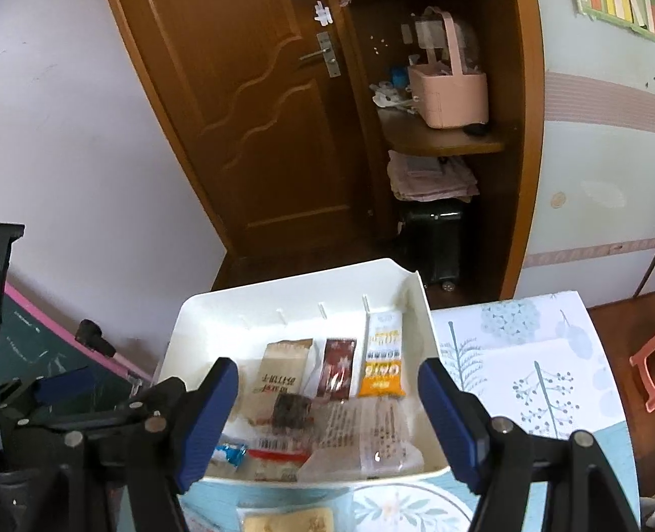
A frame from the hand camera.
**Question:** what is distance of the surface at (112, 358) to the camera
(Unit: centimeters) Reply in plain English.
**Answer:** Measured from the camera, the surface at (112, 358) is 54.1 cm away.

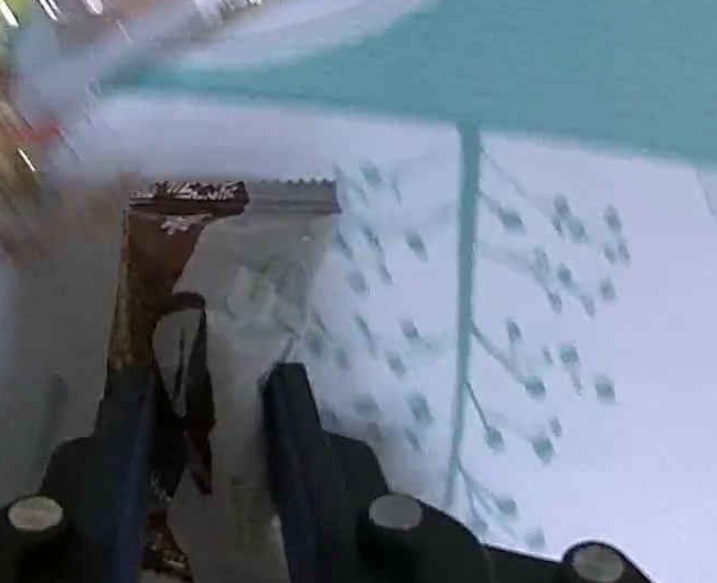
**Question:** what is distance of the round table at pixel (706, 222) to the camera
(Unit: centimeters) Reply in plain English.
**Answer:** Measured from the camera, the round table at pixel (706, 222) is 17.1 cm away.

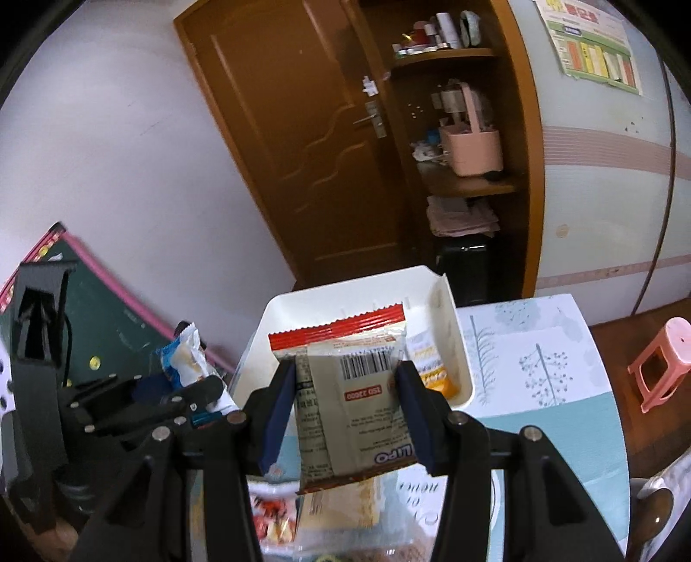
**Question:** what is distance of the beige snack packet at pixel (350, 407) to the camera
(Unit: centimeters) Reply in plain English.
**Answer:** Measured from the camera, the beige snack packet at pixel (350, 407) is 10.3 cm away.

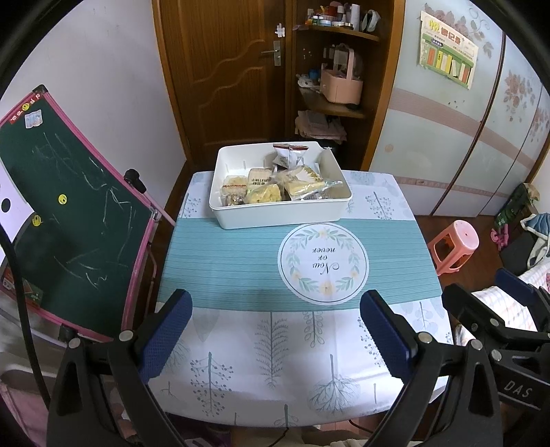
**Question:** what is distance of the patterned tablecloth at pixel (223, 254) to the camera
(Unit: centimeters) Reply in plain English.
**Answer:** Measured from the camera, the patterned tablecloth at pixel (223, 254) is 45.4 cm away.

